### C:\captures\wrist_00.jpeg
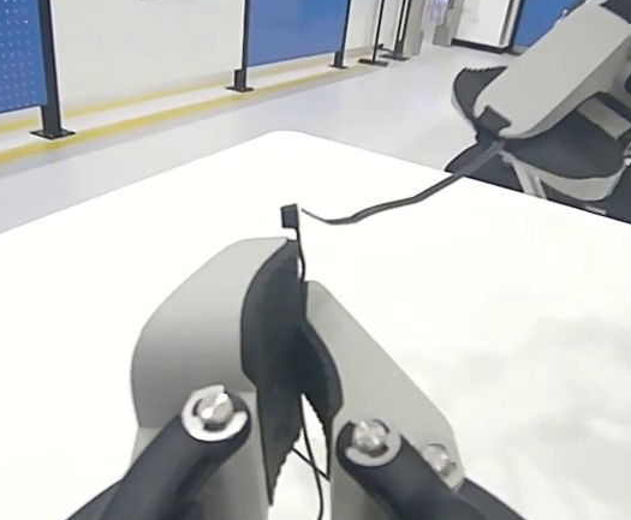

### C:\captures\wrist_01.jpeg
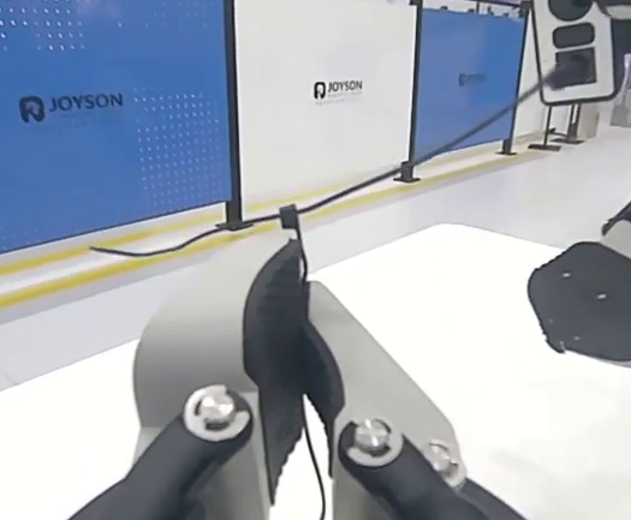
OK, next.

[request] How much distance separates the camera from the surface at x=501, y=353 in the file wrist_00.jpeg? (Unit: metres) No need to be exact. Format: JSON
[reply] {"value_m": 0.4}
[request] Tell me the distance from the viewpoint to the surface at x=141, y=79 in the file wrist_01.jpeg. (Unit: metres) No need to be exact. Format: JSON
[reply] {"value_m": 2.2}
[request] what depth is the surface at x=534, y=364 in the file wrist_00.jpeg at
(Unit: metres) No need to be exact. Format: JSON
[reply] {"value_m": 0.4}
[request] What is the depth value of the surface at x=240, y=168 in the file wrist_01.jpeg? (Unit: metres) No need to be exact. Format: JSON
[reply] {"value_m": 2.7}
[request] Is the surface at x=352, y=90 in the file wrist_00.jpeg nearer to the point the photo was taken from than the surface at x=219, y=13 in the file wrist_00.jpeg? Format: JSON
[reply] {"value": false}
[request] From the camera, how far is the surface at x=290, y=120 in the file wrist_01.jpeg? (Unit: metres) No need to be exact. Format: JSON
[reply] {"value_m": 2.9}
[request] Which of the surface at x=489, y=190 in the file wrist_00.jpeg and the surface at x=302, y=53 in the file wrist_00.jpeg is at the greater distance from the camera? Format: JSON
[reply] {"value": "surface at x=302, y=53 in the file wrist_00.jpeg"}
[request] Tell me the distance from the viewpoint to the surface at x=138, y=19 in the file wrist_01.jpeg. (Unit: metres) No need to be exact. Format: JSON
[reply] {"value_m": 2.1}
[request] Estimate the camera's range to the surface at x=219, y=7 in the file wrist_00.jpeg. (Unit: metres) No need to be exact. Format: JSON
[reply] {"value_m": 3.1}
